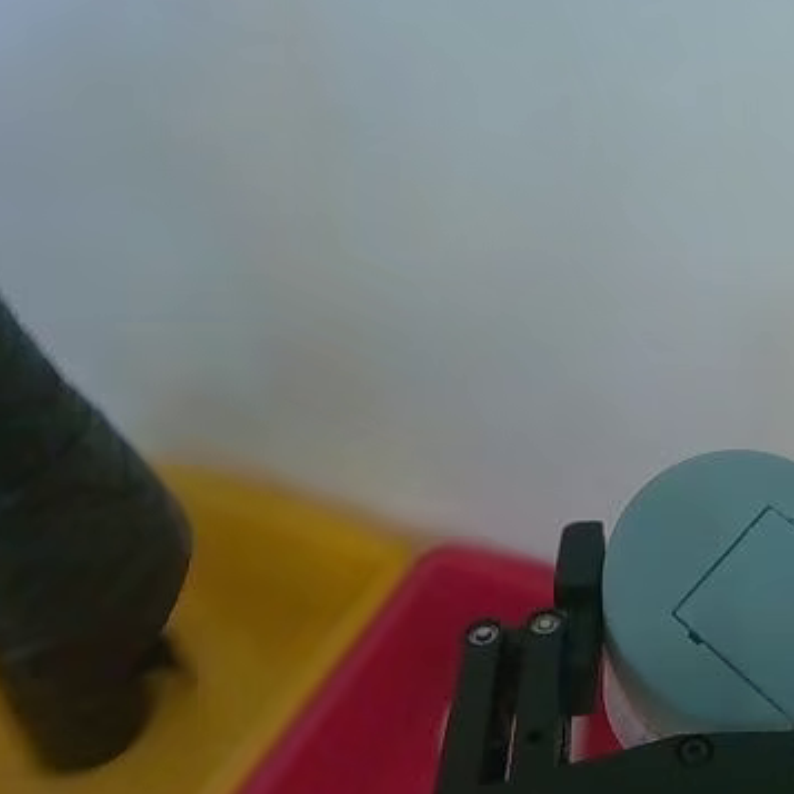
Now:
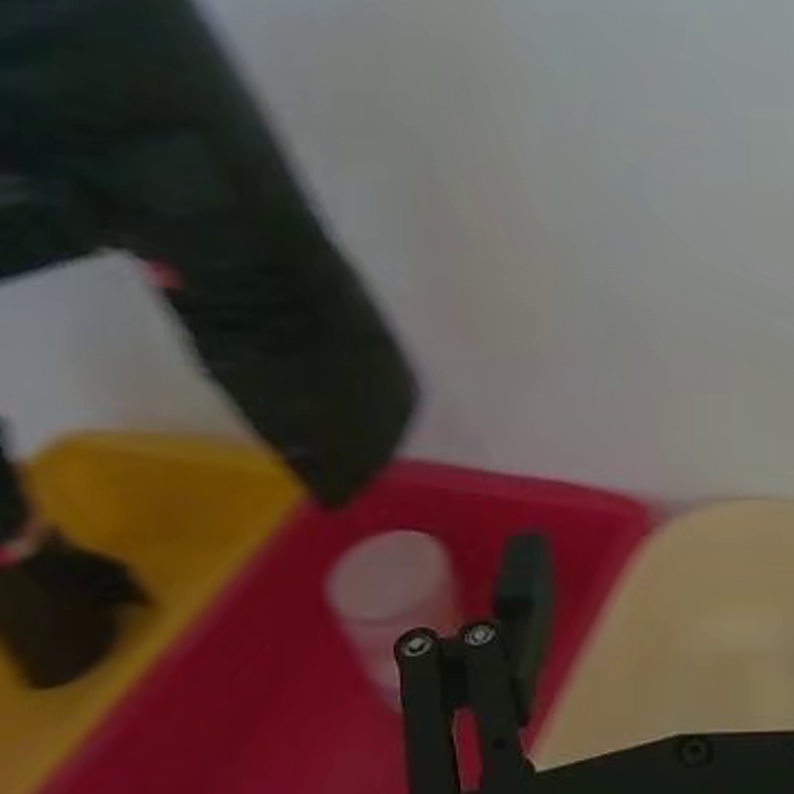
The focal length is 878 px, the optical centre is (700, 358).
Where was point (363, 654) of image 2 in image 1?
out of view
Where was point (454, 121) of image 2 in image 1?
[690, 220]
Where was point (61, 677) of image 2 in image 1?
[86, 765]
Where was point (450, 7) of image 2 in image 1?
[727, 93]
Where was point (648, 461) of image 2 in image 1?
out of view
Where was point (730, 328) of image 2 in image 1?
out of view
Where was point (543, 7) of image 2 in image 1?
out of view
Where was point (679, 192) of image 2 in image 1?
out of view
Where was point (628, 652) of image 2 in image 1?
out of view
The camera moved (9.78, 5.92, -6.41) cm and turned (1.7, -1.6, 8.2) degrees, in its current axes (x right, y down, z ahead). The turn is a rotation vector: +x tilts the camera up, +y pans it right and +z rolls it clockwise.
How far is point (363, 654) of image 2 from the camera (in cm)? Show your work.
Same point in image 1: out of view, so can't triangulate
Estimated depth ≈ 38.1 cm
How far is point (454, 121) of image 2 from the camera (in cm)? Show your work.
Same point in image 1: (690, 220)
Lens distortion: small
Without the rotation = (690, 220) rotated by (-1.7, 1.6, -8.2) degrees = (697, 248)
Parallax in x = 697 - 454 = 243 px
Pixels from centre = 697 - 700 = -3 px
Depth = (focal length × move right - pixels from centre × move ahead) / parallax = (878 × 9.78 - (-3) × (-6.41)) / 243 = (8586.84 - 19.23) / 243 = 8567.61 / 243 = 35.3 cm
